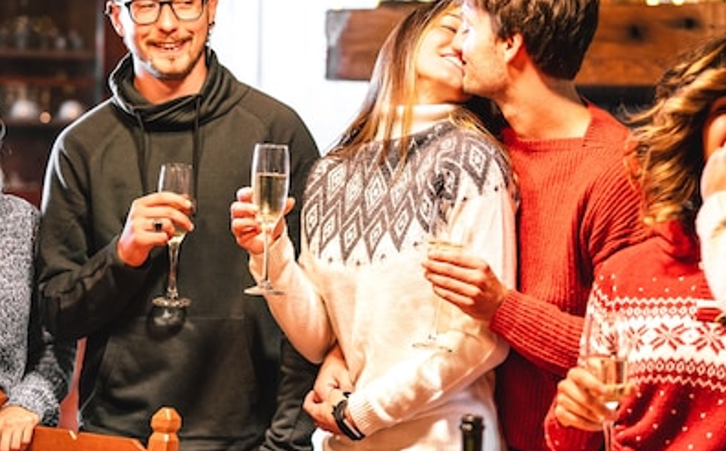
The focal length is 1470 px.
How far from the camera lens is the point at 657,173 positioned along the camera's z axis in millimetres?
2118

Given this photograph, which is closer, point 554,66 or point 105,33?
point 554,66

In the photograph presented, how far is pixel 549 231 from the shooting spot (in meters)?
2.44

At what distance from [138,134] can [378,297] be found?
69 cm

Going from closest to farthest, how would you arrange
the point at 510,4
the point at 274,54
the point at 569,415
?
1. the point at 569,415
2. the point at 510,4
3. the point at 274,54

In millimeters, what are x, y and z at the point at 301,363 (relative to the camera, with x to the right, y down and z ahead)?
(-115, 260, 2768)

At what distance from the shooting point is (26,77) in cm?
701

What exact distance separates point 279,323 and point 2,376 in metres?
0.57

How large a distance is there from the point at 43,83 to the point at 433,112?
15.4ft

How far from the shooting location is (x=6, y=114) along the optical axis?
271 inches

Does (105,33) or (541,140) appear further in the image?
(105,33)

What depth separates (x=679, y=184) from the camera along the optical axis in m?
2.10

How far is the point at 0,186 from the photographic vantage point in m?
3.02

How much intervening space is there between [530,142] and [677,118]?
0.49m

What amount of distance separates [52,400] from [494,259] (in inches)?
38.8

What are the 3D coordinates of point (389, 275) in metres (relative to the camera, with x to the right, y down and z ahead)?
(0.05, 0.09, 2.49)

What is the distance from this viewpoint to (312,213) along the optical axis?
2652 mm

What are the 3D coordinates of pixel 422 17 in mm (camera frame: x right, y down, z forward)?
(106, -371, 2615)

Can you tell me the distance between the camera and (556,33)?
2495 millimetres

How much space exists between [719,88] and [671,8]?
2.50 meters

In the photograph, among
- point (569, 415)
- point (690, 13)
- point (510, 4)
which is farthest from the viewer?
point (690, 13)

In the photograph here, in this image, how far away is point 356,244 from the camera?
2543mm

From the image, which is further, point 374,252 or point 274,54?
point 274,54
